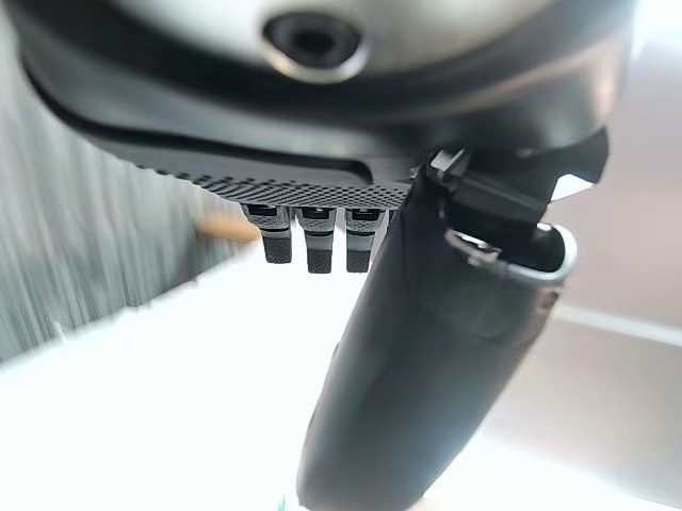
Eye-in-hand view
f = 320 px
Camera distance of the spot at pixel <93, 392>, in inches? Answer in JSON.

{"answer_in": 15.5}

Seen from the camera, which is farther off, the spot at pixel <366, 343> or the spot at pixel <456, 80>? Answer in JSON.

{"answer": "spot at pixel <366, 343>"}

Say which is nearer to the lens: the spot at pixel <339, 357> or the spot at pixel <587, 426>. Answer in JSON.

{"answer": "spot at pixel <339, 357>"}

